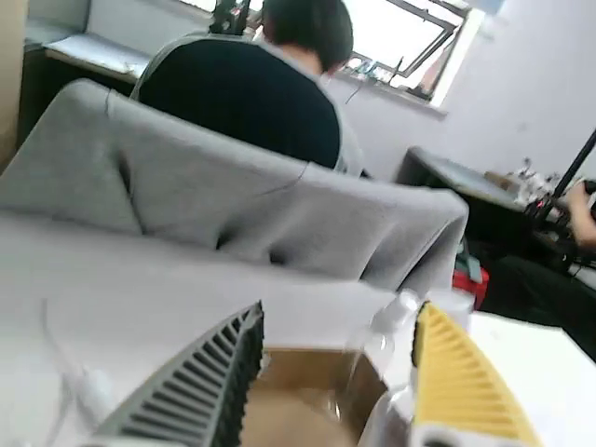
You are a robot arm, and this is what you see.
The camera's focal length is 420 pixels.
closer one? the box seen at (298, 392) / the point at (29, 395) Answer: Should be the point at (29, 395).
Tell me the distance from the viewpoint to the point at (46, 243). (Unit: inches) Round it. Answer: I'd say 18 in.
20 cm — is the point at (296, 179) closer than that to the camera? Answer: nope
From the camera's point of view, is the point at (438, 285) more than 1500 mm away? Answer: nope
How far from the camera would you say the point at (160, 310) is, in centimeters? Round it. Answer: Approximately 43 cm.
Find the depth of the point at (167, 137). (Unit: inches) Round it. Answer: Somewhere near 15 in.
